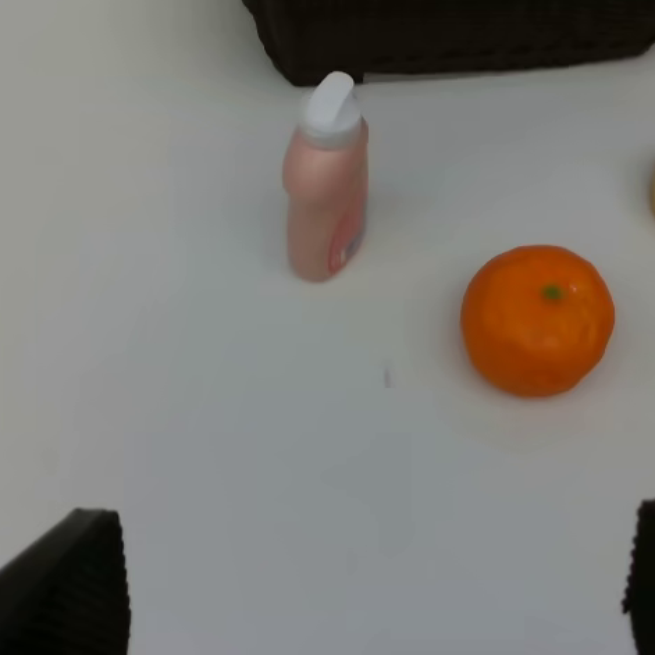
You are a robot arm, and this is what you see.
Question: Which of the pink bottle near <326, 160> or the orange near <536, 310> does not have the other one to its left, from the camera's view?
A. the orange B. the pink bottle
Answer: B

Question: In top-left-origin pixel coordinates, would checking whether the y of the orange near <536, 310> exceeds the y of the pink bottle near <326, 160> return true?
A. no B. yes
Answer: B

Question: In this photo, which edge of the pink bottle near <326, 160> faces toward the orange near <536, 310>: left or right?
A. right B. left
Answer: A

